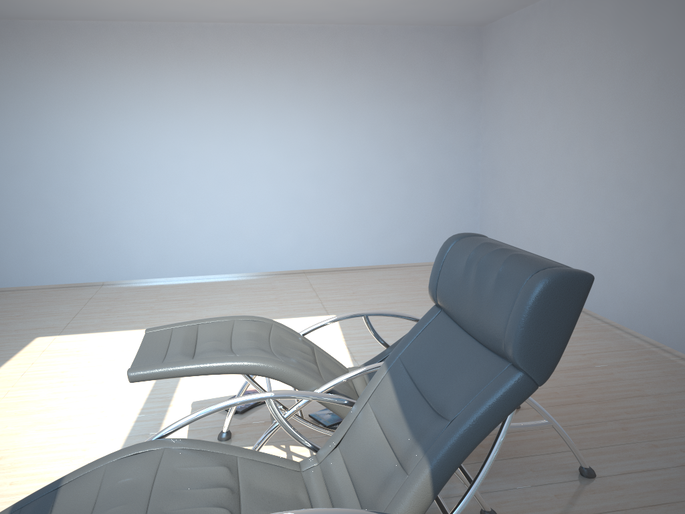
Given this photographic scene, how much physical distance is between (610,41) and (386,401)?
4160mm

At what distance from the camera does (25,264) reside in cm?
677

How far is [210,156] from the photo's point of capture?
273 inches

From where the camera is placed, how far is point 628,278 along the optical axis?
15.9 feet

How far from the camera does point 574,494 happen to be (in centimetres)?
270

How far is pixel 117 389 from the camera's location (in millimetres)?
3976

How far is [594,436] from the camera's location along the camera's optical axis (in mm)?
3214

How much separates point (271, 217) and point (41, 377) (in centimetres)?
351

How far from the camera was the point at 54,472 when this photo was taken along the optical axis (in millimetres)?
2971

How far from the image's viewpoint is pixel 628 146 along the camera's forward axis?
4.75 meters

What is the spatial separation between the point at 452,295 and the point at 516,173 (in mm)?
4930

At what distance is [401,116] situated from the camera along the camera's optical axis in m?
7.26

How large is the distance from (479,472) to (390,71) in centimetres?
616

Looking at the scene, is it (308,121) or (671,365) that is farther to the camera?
(308,121)

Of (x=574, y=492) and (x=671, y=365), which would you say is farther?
(x=671, y=365)

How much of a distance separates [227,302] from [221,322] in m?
3.15

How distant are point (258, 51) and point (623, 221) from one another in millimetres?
4330

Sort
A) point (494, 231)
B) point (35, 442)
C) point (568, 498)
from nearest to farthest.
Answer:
point (568, 498), point (35, 442), point (494, 231)

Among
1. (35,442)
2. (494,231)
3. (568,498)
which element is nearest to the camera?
(568,498)

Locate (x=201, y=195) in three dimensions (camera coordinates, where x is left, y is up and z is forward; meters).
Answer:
(1.67, 0.73, 6.99)

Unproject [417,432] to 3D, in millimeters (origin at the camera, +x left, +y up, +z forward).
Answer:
(-232, -546, 1844)

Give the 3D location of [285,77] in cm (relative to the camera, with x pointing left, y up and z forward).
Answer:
(66, 209, 692)

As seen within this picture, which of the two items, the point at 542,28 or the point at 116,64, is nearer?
the point at 542,28
